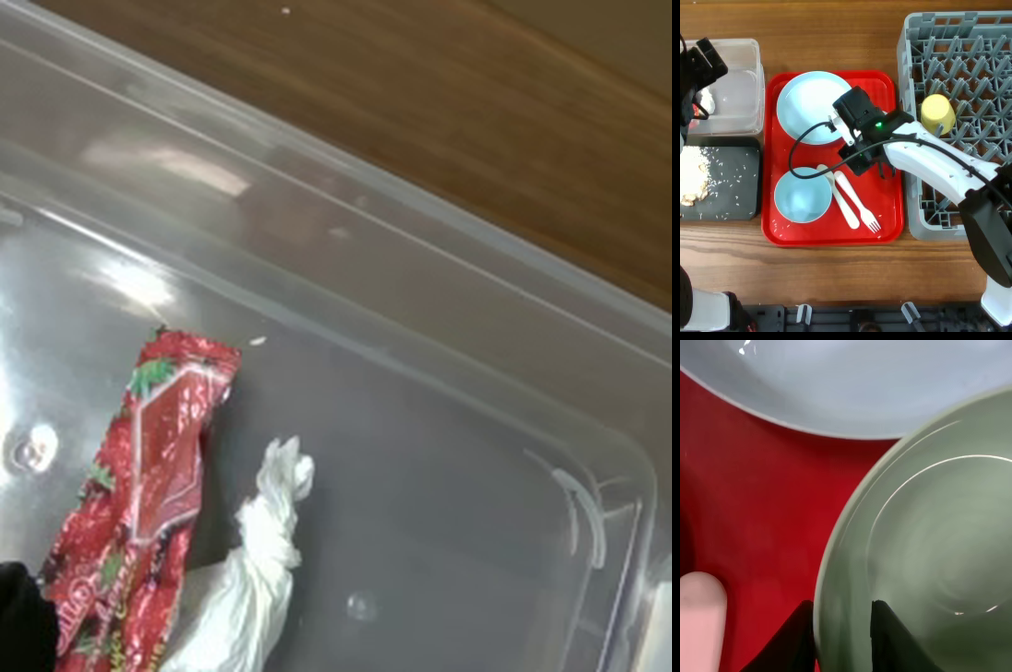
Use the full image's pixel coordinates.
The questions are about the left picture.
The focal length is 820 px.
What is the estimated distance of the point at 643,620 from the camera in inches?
10.93

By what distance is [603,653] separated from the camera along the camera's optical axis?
0.280m

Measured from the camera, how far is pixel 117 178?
0.293m

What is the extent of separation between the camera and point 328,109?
35.7 cm

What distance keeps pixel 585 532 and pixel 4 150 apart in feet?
0.831

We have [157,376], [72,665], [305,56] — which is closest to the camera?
[72,665]

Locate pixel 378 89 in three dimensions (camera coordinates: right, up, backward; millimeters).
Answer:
(20, 110, -364)

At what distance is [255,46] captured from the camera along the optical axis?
36.5 cm

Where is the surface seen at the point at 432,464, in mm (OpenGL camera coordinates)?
(36, -47, -299)

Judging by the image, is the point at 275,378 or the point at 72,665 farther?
the point at 275,378

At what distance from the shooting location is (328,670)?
10.63 inches

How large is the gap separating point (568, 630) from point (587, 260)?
0.153 meters

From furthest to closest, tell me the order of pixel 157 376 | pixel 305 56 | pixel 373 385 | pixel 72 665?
pixel 305 56 > pixel 373 385 > pixel 157 376 > pixel 72 665

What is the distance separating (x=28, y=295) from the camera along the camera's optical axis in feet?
0.998

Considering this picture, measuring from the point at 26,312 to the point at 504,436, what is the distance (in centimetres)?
17.7

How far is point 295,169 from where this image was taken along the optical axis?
23.5cm

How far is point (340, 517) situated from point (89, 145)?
15.0cm

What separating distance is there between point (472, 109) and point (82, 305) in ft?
0.616

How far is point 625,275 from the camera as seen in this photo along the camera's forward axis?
1.129 feet

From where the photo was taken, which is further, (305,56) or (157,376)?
(305,56)

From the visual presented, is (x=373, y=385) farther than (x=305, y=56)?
No

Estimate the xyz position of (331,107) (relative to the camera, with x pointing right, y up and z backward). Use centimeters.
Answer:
(-0.1, 10.0, -35.8)

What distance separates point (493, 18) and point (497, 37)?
1.1cm
